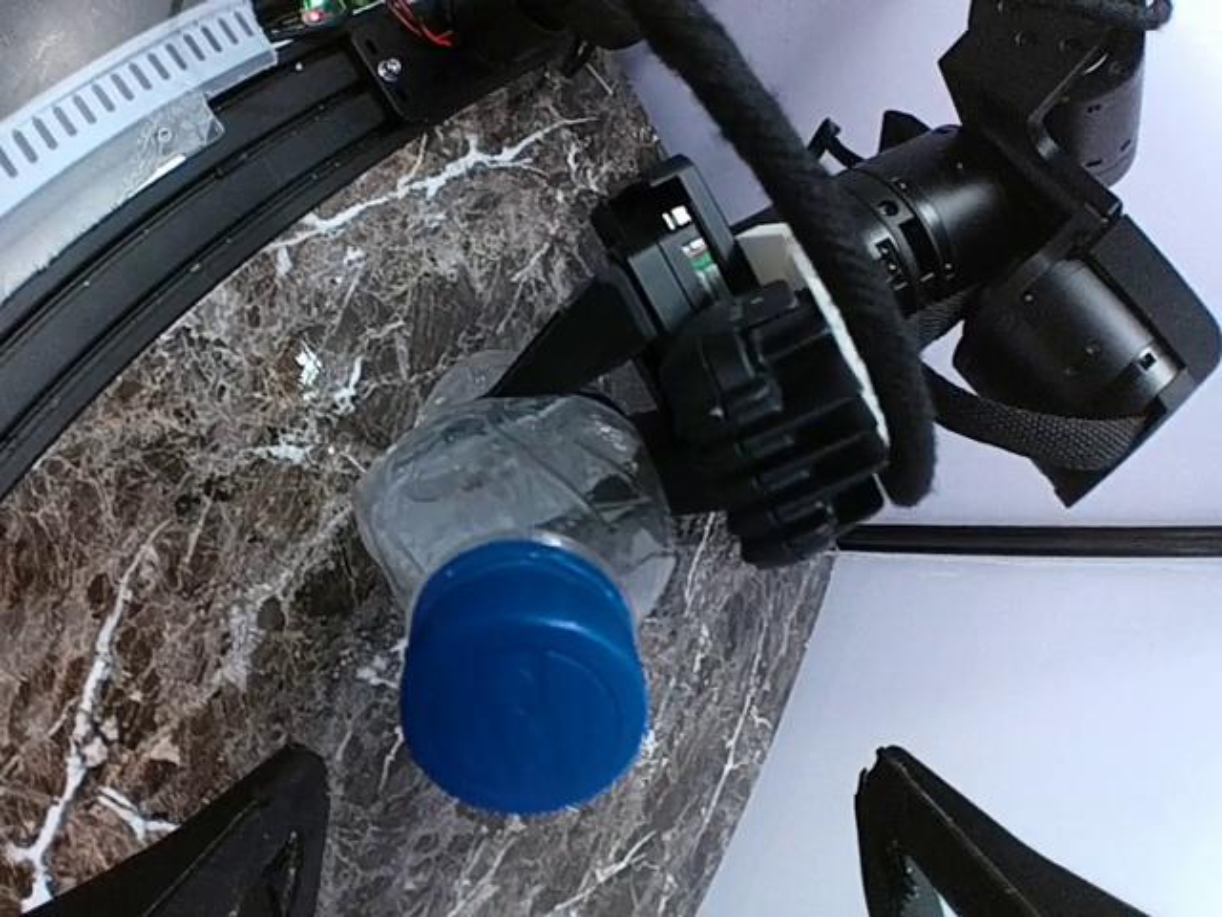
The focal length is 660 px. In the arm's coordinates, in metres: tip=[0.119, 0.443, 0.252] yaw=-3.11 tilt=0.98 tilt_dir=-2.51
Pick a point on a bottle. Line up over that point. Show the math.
Bottle: at (516, 516)
Going straight down, the gripper lands at: (175, 594)
Error right in the picture ≈ 0.025 m
Error up in the picture ≈ 0.041 m
Picture right, in the arm's axes = (cos(yaw), sin(yaw)) = (cos(-3.11), sin(-3.11)) = (-1.000, -0.032)
Picture up, in the arm's axes = (-sin(yaw), cos(yaw)) = (0.032, -1.000)
Move = error right × picture right + error up × picture up = 0.025 × (-1.000, -0.032) + 0.041 × (0.032, -1.000) = (-0.024, -0.042) m
Target = tip + move = (0.119, 0.443) + (-0.024, -0.042) = (0.095, 0.401) m
Length of the move = √((-0.024)² + (-0.042)²) = 0.048 m
Lined up already (within 0.02 m)? 0.048 ≥ 0.02, so no
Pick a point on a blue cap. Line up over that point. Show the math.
Blue cap: at (524, 702)
Going straight down, the gripper lands at: (175, 594)
Error right in the picture ≈ -0.027 m (as if seen from straight overhead; perspective puts the point's pixel right of the landing spot)
Error up in the picture ≈ 0.025 m (as if seen from straight overhead; perspective puts the point's pixel below the landing spot)
Picture right, in the arm's axes = (cos(yaw), sin(yaw)) = (cos(-3.11), sin(-3.11)) = (-1.000, -0.032)
Picture up, in the arm's axes = (-sin(yaw), cos(yaw)) = (0.032, -1.000)
Move = error right × picture right + error up × picture up = -0.027 × (-1.000, -0.032) + 0.025 × (0.032, -1.000) = (0.028, -0.024) m
Target = tip + move = (0.119, 0.443) + (0.028, -0.024) = (0.147, 0.419) m
Length of the move = √(0.028² + (-0.024)²) = 0.037 m
Lined up already (within 0.02 m)? 0.037 ≥ 0.02, so no
